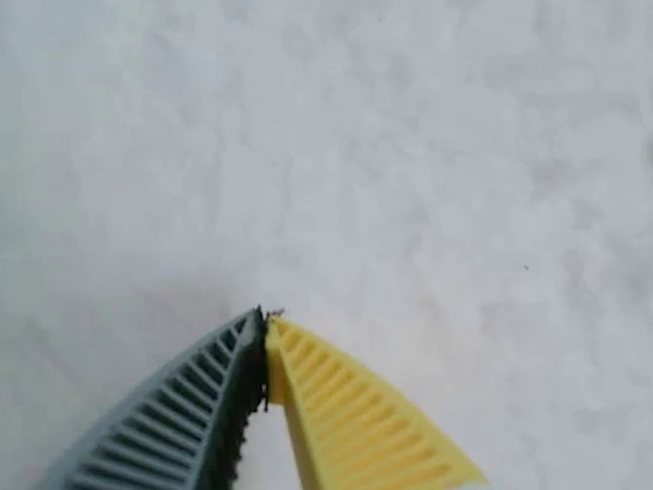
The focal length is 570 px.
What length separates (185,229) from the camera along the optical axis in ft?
0.474

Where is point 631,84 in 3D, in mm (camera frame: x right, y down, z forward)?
(79, -42, 151)

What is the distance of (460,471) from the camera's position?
0.279 ft

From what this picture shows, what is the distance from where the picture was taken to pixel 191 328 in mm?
141

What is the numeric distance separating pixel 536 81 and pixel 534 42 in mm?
11

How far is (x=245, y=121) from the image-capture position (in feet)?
0.488

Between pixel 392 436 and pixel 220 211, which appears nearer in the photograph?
pixel 392 436

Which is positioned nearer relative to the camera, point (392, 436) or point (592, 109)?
point (392, 436)

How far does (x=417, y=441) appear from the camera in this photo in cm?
9.1

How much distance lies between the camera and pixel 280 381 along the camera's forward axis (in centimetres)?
11.5

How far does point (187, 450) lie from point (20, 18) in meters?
0.131

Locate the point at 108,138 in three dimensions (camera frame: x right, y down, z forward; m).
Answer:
(-0.058, -0.028, 0.148)

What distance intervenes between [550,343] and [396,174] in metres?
0.056

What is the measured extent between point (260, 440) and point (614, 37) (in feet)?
0.455

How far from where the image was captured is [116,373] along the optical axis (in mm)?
139

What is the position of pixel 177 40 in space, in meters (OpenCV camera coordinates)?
(-0.041, -0.056, 0.152)

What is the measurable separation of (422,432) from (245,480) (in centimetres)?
6.1

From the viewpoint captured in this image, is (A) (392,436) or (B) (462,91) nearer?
(A) (392,436)

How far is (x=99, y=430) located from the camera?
88 mm

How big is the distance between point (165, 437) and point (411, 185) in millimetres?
87

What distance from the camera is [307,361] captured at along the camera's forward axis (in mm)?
113
